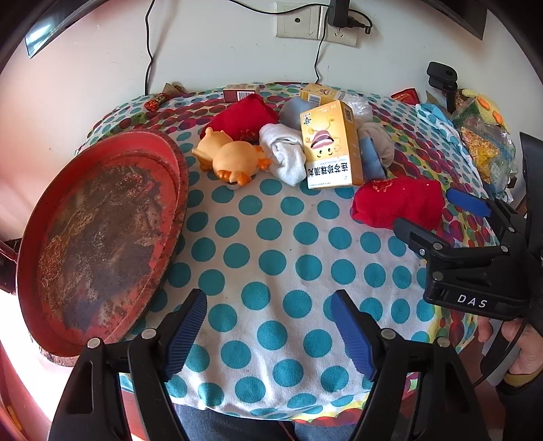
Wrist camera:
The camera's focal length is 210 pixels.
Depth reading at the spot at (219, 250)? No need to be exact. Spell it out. nineteen centimetres
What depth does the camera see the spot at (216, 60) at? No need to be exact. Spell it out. thirty-one centimetres
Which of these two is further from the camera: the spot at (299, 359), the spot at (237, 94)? the spot at (237, 94)
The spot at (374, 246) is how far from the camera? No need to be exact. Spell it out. nineteen centimetres
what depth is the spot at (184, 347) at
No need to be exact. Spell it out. eight centimetres
